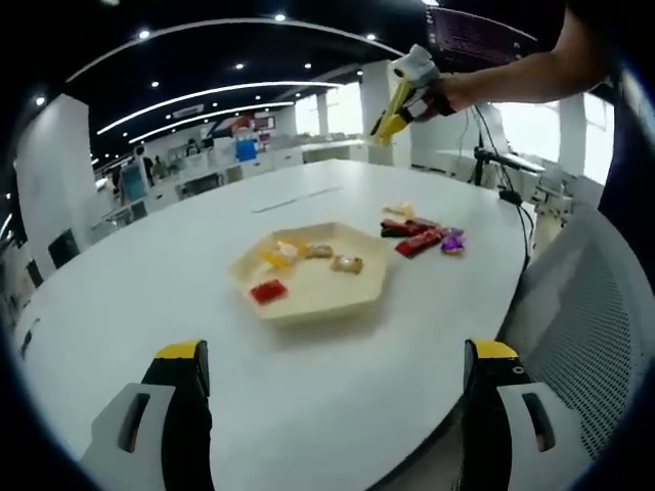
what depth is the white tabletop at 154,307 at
24.5 centimeters
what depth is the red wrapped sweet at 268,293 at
25.4 centimeters
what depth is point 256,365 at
18.1 centimeters
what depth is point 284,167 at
247.7 centimeters
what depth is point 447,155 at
195.8 centimeters
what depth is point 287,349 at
19.9 centimeters
